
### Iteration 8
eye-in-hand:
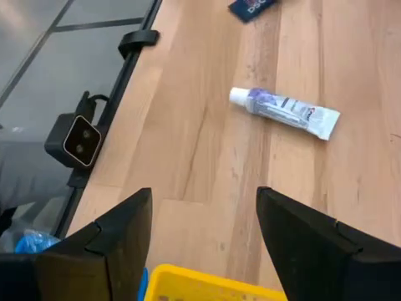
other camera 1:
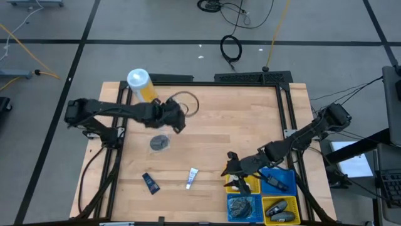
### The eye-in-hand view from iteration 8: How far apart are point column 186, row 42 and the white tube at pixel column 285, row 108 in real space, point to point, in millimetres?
181 mm.


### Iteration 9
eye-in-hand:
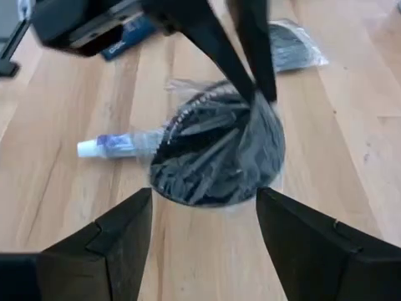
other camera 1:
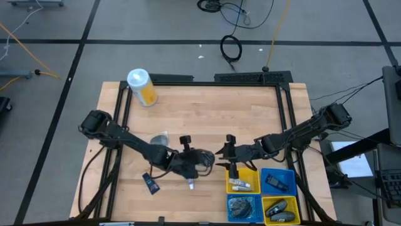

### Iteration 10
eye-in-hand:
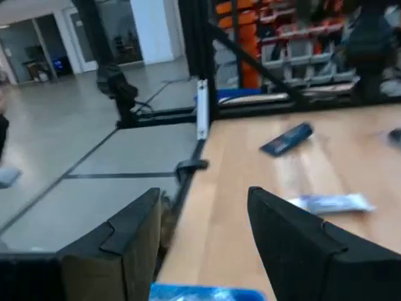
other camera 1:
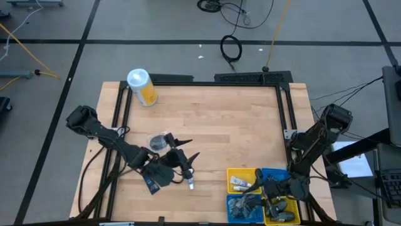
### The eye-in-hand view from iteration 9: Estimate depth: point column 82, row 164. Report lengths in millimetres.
267 mm.

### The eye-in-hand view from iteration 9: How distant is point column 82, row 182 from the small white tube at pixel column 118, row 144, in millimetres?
52 mm.

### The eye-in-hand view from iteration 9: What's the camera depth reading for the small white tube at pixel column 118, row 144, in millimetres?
259 mm.

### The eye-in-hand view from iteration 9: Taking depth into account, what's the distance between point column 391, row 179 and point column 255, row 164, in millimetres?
214 mm.

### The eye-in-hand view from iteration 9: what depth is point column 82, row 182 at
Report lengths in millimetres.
256 mm.

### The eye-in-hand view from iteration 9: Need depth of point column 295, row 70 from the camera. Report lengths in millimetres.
362 mm.

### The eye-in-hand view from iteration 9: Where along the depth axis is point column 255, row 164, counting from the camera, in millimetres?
134 mm.

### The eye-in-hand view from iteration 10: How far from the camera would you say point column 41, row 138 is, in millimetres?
3397 mm.

